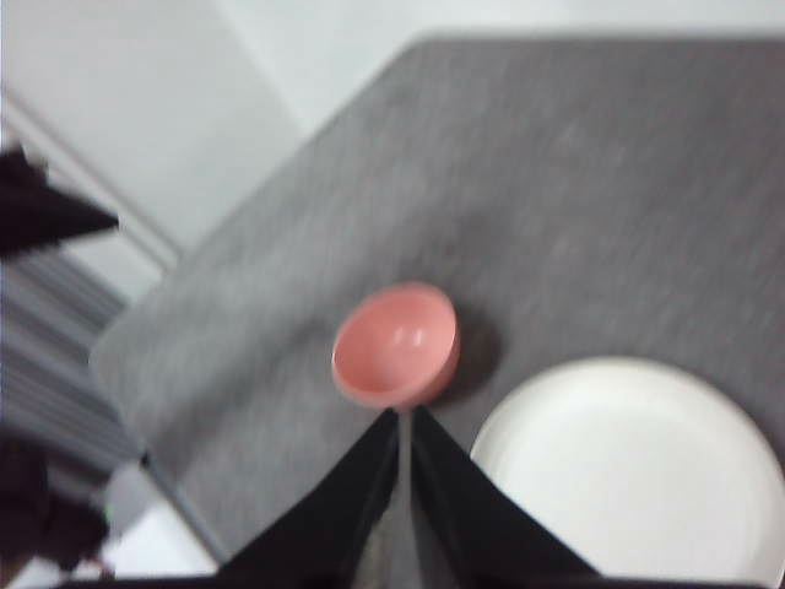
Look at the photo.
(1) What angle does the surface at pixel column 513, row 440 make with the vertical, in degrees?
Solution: About 60 degrees
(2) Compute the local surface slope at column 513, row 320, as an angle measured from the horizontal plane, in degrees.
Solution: About 0 degrees
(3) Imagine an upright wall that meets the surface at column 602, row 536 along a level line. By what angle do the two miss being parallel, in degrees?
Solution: About 88 degrees
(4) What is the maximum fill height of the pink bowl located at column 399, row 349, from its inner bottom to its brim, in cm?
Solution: About 5.0 centimeters
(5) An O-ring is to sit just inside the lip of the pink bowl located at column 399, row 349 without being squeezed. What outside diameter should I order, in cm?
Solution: About 10.8 centimeters
